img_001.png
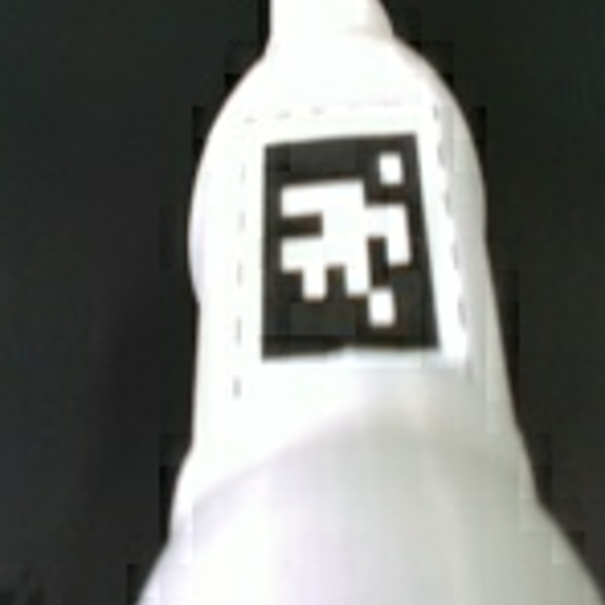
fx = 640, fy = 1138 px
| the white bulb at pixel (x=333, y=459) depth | 6 centimetres. |
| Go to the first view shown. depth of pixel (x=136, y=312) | 12 centimetres. |
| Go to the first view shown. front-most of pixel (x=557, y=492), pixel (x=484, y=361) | Pixel (x=484, y=361). |
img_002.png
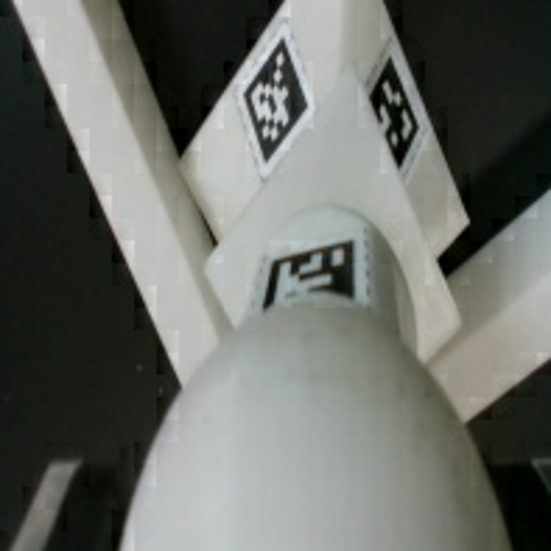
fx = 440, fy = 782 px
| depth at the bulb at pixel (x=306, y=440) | 6 centimetres. |
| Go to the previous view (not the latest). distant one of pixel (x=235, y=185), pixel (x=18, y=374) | Pixel (x=18, y=374). |
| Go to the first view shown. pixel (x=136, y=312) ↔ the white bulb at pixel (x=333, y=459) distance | 7 centimetres. |
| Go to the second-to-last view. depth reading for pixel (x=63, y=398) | 11 centimetres. |
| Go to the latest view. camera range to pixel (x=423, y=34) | 17 centimetres. |
